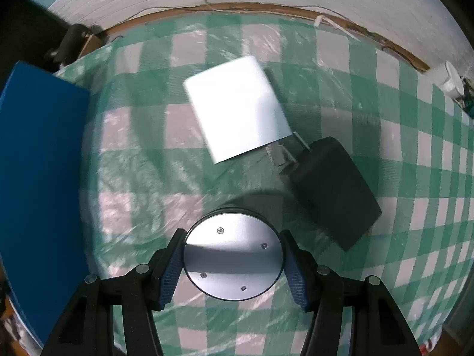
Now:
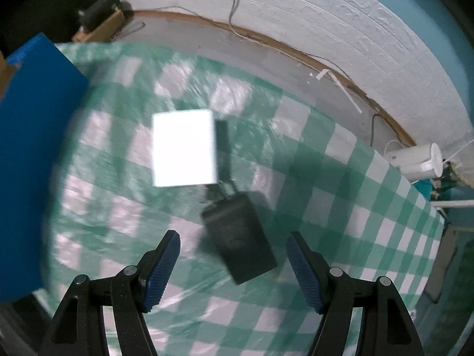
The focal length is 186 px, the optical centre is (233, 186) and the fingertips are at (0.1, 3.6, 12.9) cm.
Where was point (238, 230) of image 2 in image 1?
[335, 184]
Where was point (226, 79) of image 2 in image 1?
[250, 27]
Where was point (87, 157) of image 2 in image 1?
[115, 164]
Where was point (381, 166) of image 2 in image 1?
[426, 86]
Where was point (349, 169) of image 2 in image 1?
[402, 93]
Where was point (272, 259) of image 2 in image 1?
[378, 207]
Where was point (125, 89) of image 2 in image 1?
[135, 76]
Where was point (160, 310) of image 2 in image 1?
[254, 311]
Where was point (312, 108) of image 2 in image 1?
[349, 37]
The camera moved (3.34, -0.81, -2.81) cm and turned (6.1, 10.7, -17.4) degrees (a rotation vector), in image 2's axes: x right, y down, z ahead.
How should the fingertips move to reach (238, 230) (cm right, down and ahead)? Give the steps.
Match in image 1: (335, 184)
Lens distortion: too large to triangulate
Depth by eye ≈ 12.8 cm
Right of the camera = (x − centre x) × depth / focal length = (238 − 233) × 12.8 / 186 = 0.3 cm
Down from the camera = (y − centre y) × depth / focal length = (230 − 186) × 12.8 / 186 = 3.0 cm
Offset = (right, down, depth) − fingertips = (0.3, 3.0, 12.8) − (0.1, 3.6, 12.9) = (0.2, -0.6, -0.1) cm
Between the fingers? yes
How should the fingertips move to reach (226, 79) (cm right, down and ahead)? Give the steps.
Match in image 1: (250, 27)
Lens distortion: too large to triangulate
Depth by eye ≈ 15.4 cm
Right of the camera ≈ -0.7 cm
Down from the camera ≈ -10.0 cm
Offset = (right, down, depth) − fingertips = (-0.7, -10.0, 15.4) − (0.1, 3.6, 12.9) = (-0.8, -13.6, 2.5) cm
Between the fingers? no
